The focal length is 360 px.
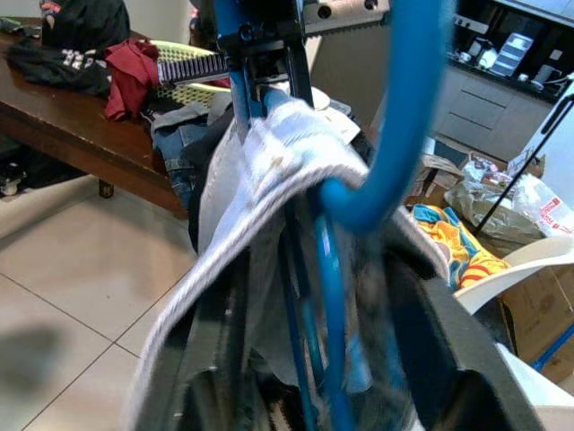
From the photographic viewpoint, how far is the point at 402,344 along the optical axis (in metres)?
0.08

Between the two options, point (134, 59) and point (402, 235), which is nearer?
point (402, 235)

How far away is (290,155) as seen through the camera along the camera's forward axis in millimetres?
77

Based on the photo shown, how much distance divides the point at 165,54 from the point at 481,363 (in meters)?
0.75

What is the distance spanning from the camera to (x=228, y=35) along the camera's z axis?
0.15m

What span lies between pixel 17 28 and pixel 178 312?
0.96 metres

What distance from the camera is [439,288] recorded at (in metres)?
0.08

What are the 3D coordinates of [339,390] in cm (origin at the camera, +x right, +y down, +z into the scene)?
(1.2, 4.2, 8.4)

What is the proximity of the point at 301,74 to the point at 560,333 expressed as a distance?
133.2 cm

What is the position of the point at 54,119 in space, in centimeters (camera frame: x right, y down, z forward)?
(-37.3, -14.3, 57.3)

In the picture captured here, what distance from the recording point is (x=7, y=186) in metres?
1.18

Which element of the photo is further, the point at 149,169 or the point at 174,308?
the point at 149,169

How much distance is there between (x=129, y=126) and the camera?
626mm

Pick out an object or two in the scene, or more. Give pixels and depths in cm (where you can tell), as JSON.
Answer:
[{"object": "dark brown wooden worktop", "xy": [82, 135], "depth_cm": 56.1}, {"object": "pale green slatted basket", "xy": [184, 93]}, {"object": "red garment", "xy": [130, 75], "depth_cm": 60.3}]

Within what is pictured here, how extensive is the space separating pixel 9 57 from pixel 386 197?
0.83 m

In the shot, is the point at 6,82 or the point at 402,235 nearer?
the point at 402,235

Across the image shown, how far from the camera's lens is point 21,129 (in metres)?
0.58

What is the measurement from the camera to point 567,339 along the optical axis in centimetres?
108.9
